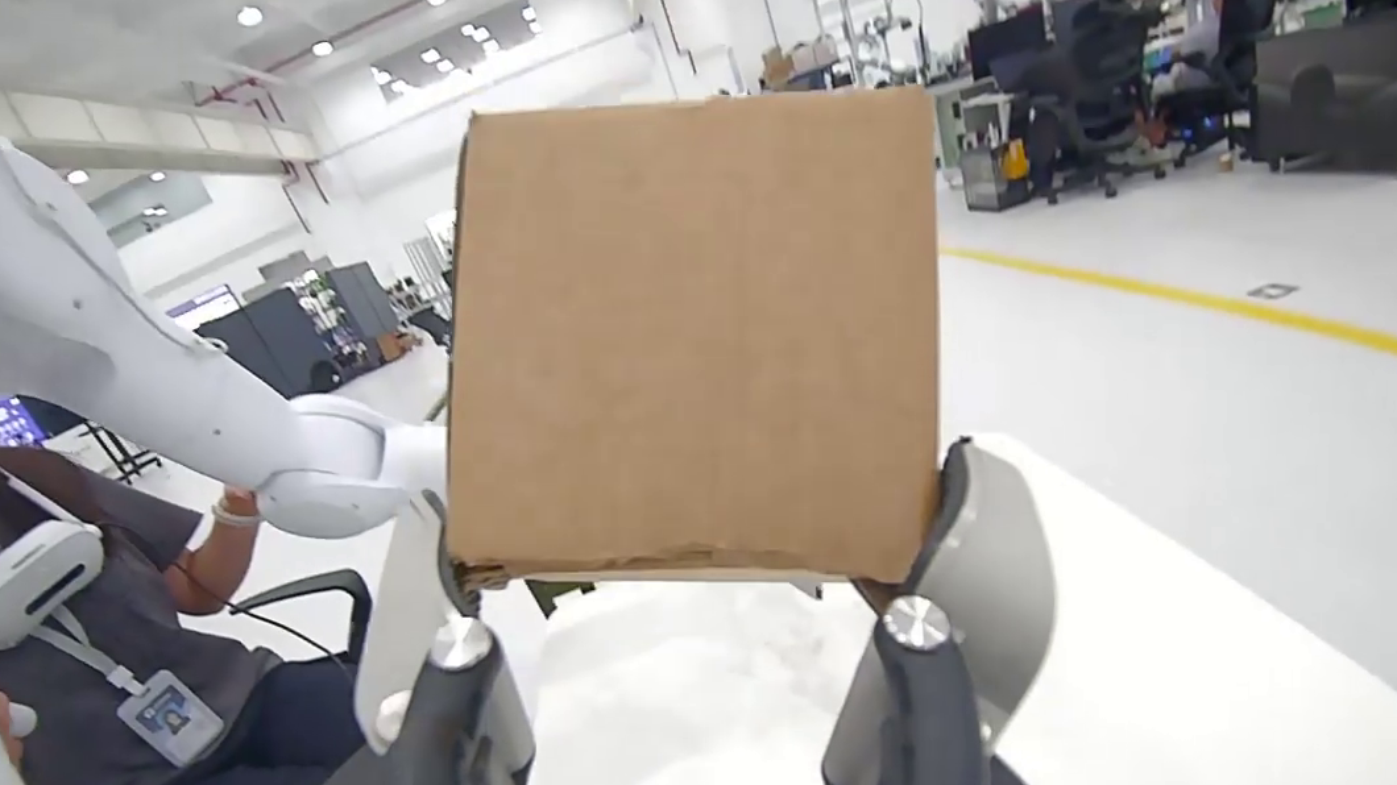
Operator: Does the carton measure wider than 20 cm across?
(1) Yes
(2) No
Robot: 2
